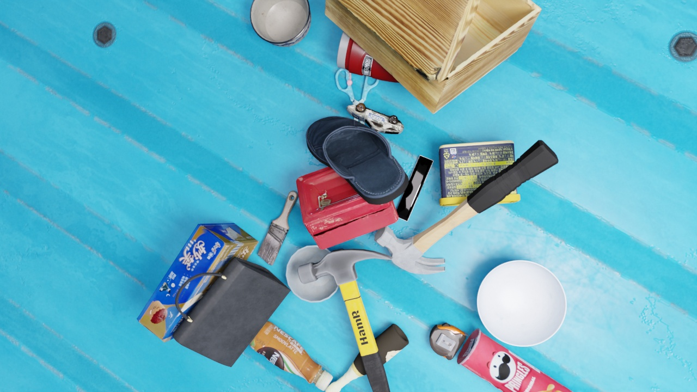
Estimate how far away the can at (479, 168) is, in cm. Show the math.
Edge pixels: (439, 159), (515, 159)
Real span ≈ 13.6 cm
Span in pixels = 515 - 439 = 76 px
Focal length ≈ 500 px
Depth = focal length × real span / span in pixels = 500 × 13.6 / 76 = 89.5 cm
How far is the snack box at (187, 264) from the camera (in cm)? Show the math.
Edge pixels: (236, 224), (151, 331)
Real span ≈ 25.1 cm
Span in pixels = √((236 - 151)² + (331 - 224)²) = 137 px
Depth = focal length × real span / span in pixels = 500 × 25.1 / 137 = 91.6 cm
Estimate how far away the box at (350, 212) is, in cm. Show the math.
Edge pixels: (309, 233), (393, 202)
Real span ≈ 16.0 cm
Span in pixels = √((393 - 309)² + (233 - 202)²) = 90 px
Depth = focal length × real span / span in pixels = 500 × 16.0 / 90 = 88.9 cm
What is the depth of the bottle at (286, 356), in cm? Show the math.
Edge pixels: (258, 333), (328, 385)
Real span ≈ 16.5 cm
Span in pixels = √((328 - 258)² + (385 - 333)²) = 87 px
Depth = focal length × real span / span in pixels = 500 × 16.5 / 87 = 94.8 cm
